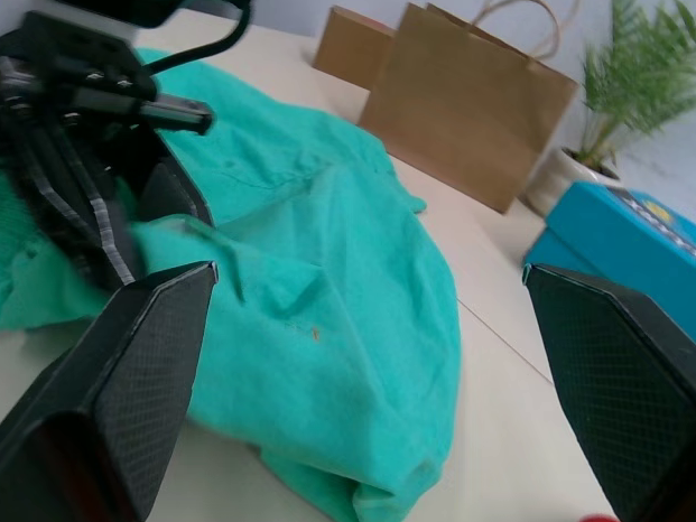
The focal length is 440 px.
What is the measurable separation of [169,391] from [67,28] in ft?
0.47

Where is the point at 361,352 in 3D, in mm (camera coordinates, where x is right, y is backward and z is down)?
(5, -162, 33)

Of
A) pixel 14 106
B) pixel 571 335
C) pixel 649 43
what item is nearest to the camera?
pixel 571 335

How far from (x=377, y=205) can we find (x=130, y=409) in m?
0.25

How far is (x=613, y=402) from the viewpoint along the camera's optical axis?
0.07 m

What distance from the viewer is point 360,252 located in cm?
25.7

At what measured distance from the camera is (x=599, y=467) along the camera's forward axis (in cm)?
7.4

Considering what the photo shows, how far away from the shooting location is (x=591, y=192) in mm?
377

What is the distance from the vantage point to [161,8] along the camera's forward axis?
0.549 feet

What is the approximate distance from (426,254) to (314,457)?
0.17 m

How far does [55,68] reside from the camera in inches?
5.20

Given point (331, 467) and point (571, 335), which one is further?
point (331, 467)

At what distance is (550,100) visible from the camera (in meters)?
0.47

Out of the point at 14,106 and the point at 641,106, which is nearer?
the point at 14,106

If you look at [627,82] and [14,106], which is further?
[627,82]

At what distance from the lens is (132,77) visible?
0.15m

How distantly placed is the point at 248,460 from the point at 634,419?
137mm

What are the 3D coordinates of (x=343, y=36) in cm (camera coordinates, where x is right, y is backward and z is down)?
(-0.7, -68.0, -35.2)

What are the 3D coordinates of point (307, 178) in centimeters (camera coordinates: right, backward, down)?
(-2.9, -31.4, -5.9)

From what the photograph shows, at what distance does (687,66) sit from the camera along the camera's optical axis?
49.1cm

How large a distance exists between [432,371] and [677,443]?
165 millimetres

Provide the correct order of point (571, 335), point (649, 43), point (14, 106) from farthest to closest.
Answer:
point (649, 43) > point (14, 106) > point (571, 335)

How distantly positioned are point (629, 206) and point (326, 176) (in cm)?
27.5
